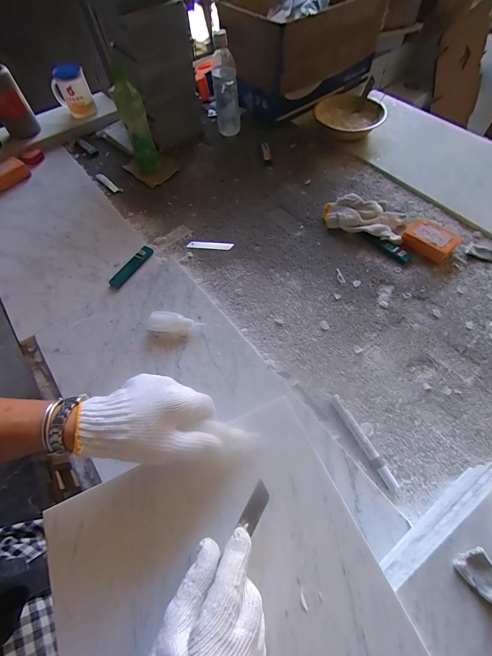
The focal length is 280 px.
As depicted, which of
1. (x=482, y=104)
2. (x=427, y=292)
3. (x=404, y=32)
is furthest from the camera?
(x=482, y=104)

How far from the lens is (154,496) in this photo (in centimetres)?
29.4

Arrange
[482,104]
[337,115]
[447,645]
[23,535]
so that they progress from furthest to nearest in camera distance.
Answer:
[482,104] → [337,115] → [23,535] → [447,645]

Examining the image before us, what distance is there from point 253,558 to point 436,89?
81.80 inches

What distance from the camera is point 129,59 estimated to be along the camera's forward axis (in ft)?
2.151

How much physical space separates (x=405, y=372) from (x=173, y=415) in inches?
15.30

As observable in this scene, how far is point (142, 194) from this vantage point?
0.707 m

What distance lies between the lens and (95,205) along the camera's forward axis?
697 millimetres

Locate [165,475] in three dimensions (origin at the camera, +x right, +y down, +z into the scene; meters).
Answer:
(-0.092, 0.168, 0.301)

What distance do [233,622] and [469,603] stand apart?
232mm

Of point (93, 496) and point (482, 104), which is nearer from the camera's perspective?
point (93, 496)

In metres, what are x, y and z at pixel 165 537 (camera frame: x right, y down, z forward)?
(-0.085, 0.220, 0.274)

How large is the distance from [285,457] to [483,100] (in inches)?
99.41

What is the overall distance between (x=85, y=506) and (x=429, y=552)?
36.8 cm

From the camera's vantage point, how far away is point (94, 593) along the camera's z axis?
25.2cm

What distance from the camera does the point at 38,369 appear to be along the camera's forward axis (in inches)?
19.36

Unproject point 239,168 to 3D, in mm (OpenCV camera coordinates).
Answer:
(-17, -401, 724)

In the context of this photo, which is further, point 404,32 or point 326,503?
point 404,32

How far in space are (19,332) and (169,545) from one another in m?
0.480

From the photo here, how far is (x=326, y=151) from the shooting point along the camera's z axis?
742 millimetres

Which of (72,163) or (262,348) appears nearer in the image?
(262,348)

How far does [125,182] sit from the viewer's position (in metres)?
0.766

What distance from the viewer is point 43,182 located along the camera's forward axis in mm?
725
